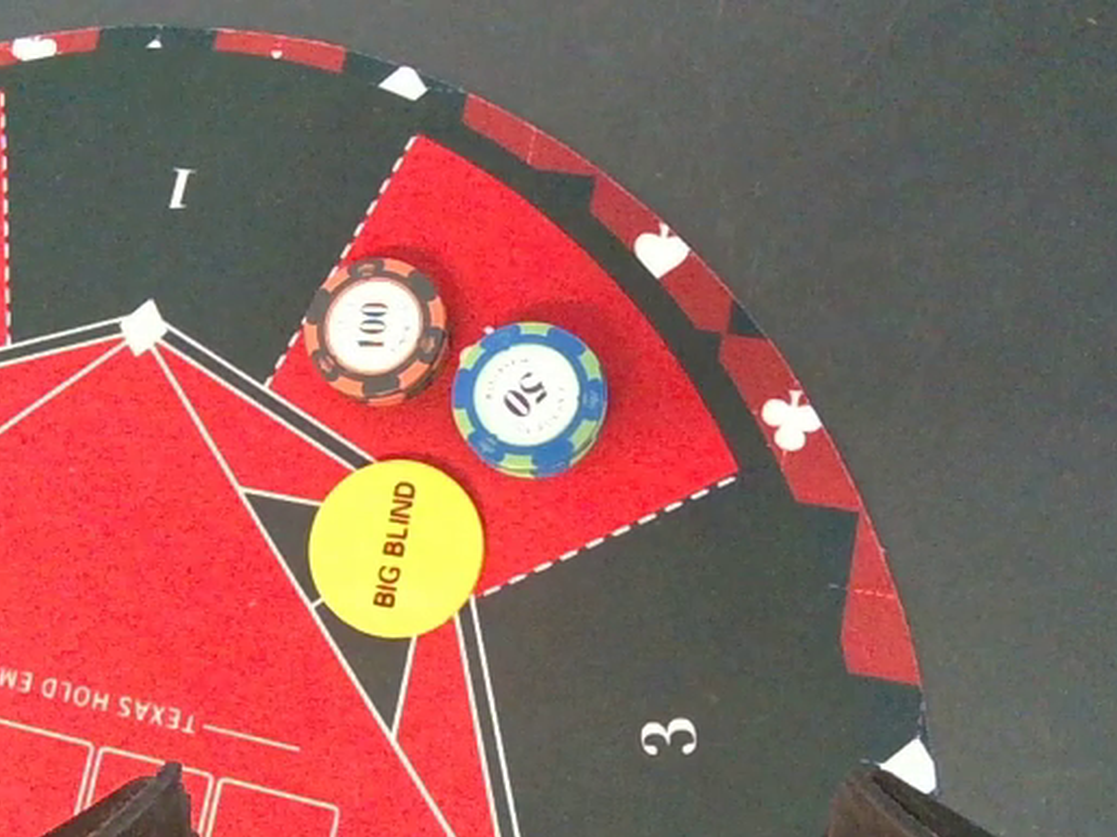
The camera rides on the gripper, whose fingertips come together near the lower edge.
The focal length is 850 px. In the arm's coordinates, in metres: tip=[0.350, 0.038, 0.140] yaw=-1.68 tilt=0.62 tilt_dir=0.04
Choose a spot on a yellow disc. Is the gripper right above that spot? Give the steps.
Yellow disc: at (395, 551)
Where the gripper would land: (560, 729)
Gap right in the image ≈ -0.043 m
Gap up in the image ≈ 0.047 m
Image right, in the arm's axes = (cos(yaw), sin(yaw)) = (cos(-1.68), sin(-1.68)) = (-0.109, -0.994)
Image up, in the arm's axes = (-sin(yaw), cos(yaw)) = (0.994, -0.109)
Move = gap right * image right + gap up * image up = -0.043 * (-0.109, -0.994) + 0.047 * (0.994, -0.109) = (0.051, 0.038) m
New position = tip + move = (0.350, 0.038) + (0.051, 0.038) = (0.401, 0.076) m
Distance to move = sqrt(0.051^2 + 0.038^2) = 0.064 m
Lined up (within 0.02 m)? 0.064 >= 0.02, so no
